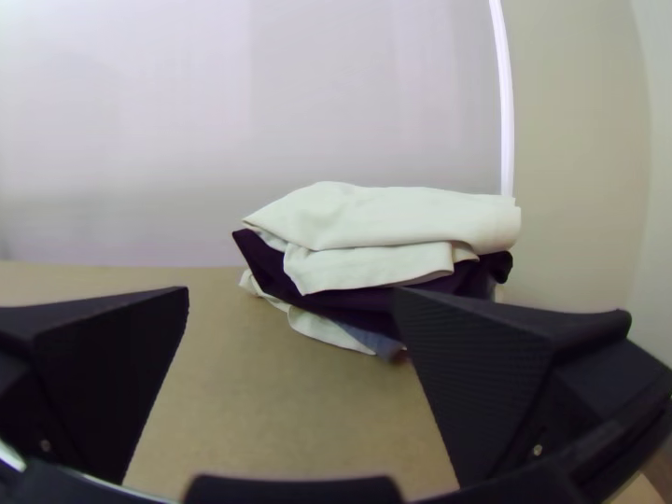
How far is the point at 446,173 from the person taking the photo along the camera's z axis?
656 mm

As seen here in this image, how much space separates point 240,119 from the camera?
0.554 m

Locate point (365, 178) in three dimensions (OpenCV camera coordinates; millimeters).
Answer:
(60, -145, 631)

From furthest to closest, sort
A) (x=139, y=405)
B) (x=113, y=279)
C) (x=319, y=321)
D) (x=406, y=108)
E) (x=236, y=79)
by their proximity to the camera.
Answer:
(x=406, y=108) → (x=236, y=79) → (x=113, y=279) → (x=319, y=321) → (x=139, y=405)

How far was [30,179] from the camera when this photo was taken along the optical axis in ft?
1.631

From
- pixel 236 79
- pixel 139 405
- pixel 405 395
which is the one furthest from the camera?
pixel 236 79

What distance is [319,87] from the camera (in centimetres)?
55.8

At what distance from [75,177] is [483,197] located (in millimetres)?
770

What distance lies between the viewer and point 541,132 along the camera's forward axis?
614mm

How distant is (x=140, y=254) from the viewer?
0.601 m

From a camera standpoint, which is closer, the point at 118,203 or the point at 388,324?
the point at 388,324

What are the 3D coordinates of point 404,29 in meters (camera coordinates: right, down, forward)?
(0.159, -0.452, 0.539)

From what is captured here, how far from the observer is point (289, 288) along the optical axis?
0.355 metres

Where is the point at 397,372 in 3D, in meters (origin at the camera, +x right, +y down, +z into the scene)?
(0.061, 0.117, 0.292)

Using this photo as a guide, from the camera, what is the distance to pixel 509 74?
58.6 cm

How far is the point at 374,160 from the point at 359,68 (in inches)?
7.41

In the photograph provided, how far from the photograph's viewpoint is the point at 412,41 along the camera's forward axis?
1.806ft

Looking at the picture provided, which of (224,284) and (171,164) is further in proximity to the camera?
(171,164)

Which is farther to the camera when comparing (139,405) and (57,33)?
(57,33)

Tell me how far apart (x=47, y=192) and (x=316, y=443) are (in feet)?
2.563

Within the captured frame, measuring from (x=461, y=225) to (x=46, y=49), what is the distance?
89.7 cm

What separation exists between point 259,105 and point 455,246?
0.471 metres

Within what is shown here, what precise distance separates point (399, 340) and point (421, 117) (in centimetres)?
49.7
